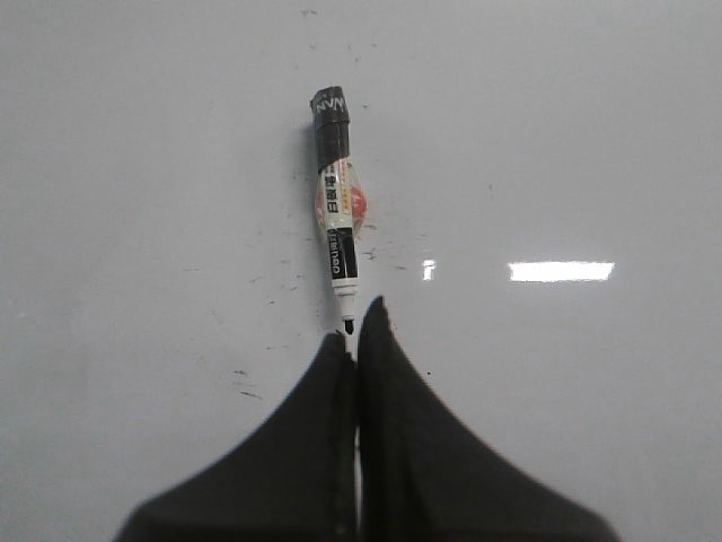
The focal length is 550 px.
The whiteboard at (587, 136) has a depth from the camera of 0.339 meters.
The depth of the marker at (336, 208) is 0.305 meters.
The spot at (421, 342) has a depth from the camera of 0.331 meters.
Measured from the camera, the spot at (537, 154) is 0.339 meters away.
